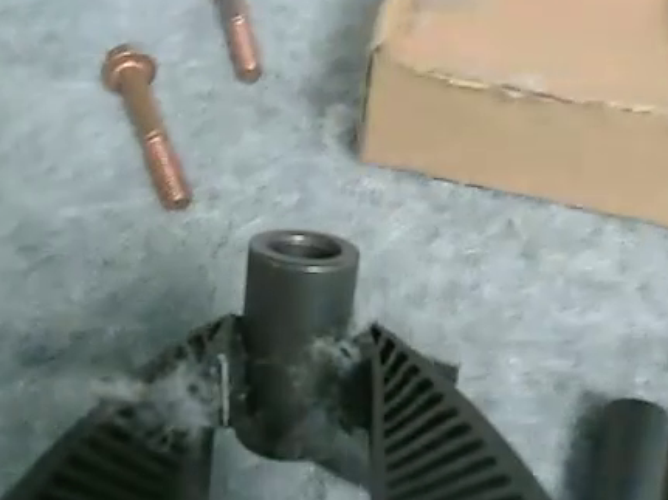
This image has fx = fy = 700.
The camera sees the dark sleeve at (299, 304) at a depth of 11.1 centimeters.
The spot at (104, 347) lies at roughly 20.0 centimeters from the camera.
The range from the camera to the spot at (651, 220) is 23.9 centimeters.
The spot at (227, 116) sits 26.0 centimeters from the camera.
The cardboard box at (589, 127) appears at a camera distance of 21.1 centimeters.
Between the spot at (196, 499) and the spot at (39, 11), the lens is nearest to the spot at (196, 499).
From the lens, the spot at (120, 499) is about 8.5 centimeters away.
